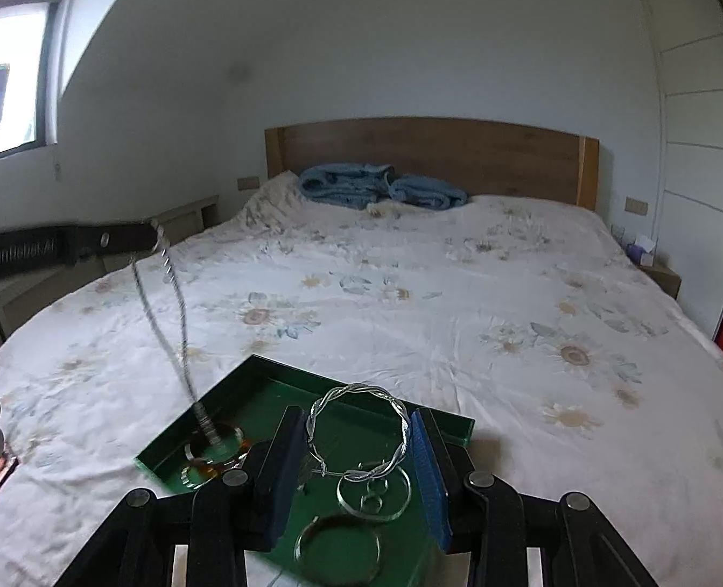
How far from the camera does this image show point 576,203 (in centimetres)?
144.3

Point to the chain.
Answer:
(183,330)

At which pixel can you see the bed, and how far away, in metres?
[458, 285], 0.711 metres

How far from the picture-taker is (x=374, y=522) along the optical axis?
0.783 feet

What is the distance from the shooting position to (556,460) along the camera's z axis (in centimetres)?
27.8

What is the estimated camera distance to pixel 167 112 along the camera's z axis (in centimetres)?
147.4

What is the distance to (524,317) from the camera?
0.573 m

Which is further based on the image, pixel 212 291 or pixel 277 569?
pixel 212 291

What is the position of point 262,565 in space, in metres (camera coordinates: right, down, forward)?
(-0.083, 0.223, 0.197)

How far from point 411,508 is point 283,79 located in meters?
2.122

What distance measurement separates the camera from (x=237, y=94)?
1754 mm

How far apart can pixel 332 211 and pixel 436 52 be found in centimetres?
109.8

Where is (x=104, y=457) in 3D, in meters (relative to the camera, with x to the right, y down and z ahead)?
(-0.321, 0.192, 0.281)

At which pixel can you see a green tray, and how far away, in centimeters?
(243, 388), 41.0 centimeters

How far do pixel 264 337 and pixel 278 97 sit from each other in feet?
5.776

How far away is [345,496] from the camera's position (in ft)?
0.880

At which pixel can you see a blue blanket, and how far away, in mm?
(383, 183), 1411 mm

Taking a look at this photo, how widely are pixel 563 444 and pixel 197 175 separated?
2.219 metres

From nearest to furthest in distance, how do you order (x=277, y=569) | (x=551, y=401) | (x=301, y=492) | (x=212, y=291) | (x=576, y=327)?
(x=277, y=569) < (x=301, y=492) < (x=551, y=401) < (x=576, y=327) < (x=212, y=291)

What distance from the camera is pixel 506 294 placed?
667mm

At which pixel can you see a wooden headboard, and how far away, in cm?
(432, 156), 158.1 cm

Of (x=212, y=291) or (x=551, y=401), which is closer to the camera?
(x=551, y=401)

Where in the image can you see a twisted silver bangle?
[359,428]
